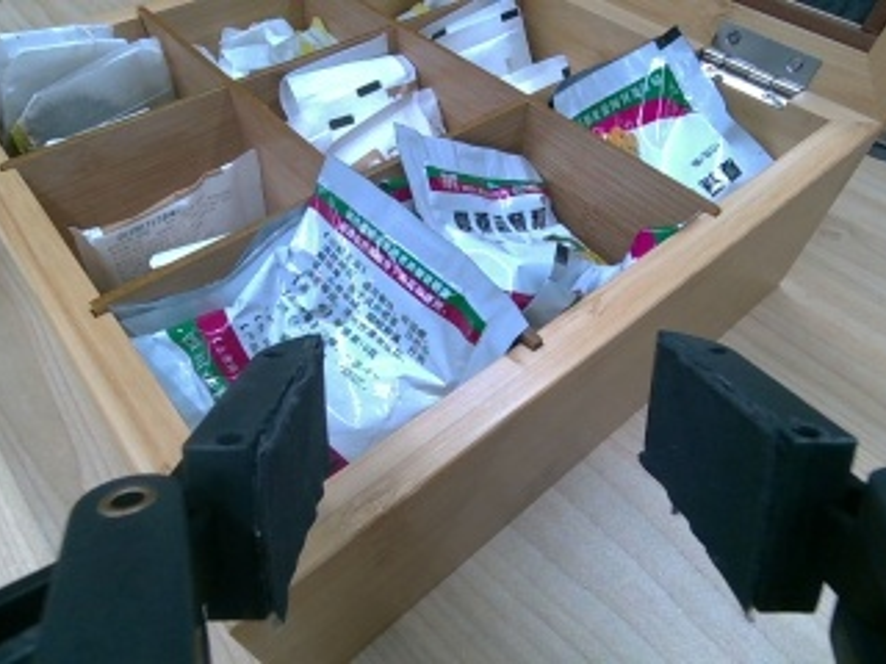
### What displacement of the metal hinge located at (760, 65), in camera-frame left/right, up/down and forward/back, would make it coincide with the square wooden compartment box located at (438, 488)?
11.3 cm left, then 12.5 cm down, then 8.9 cm back

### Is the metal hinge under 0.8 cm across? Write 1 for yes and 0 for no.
0

